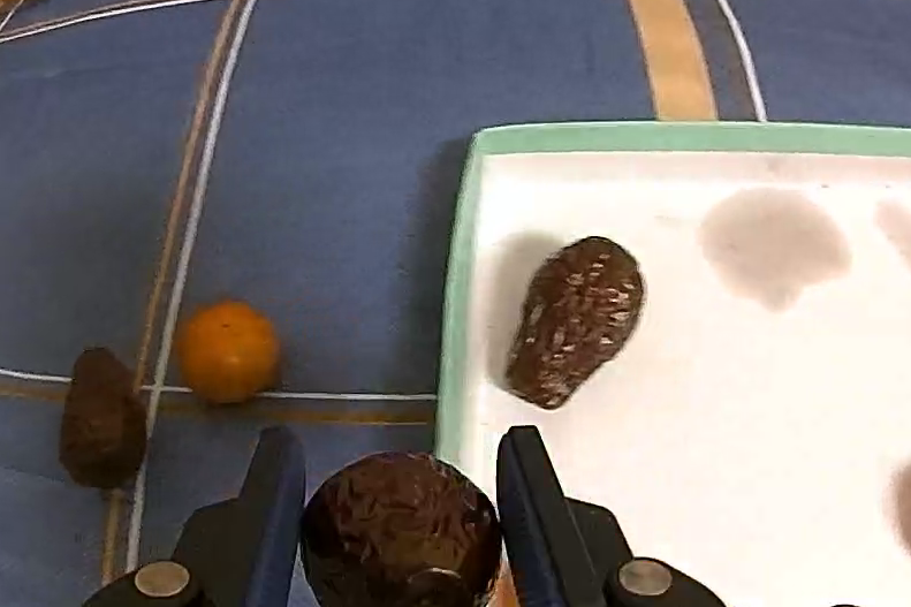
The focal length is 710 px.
The depth of the dark brown fruit at (584, 297) is 20.8 centimeters.
The segment joining the small orange at (226, 344) and the dark brown fruit at (584, 297) has a length of 11.6 centimeters.
The z-distance from the camera to the small orange at (226, 344) is 22.9 centimeters.
